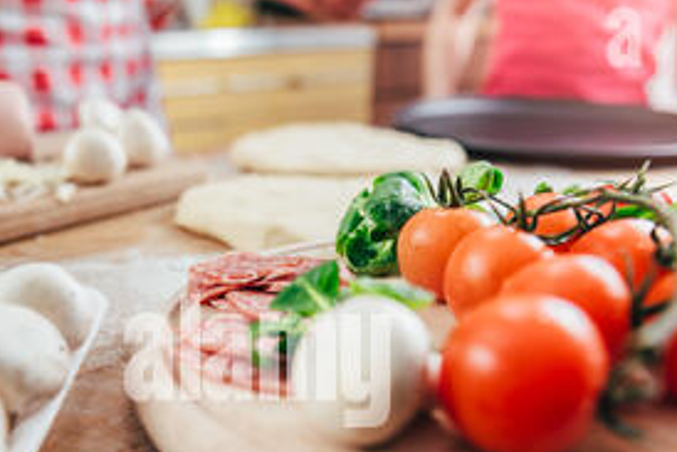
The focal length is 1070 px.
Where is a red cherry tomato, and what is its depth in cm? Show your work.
Location: (525, 376)
Opposite edges: (468, 440), (579, 309)
Size in the image = √((579 − 468)² + (440 − 309)²) = 172 px
Real size ≈ 5.1 cm
Distance = focal length × real size ÷ size in the image = 1070 × 5.1 ÷ 172 = 31.7 cm
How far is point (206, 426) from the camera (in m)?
0.36
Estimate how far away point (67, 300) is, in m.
0.41
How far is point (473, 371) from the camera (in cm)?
32.7
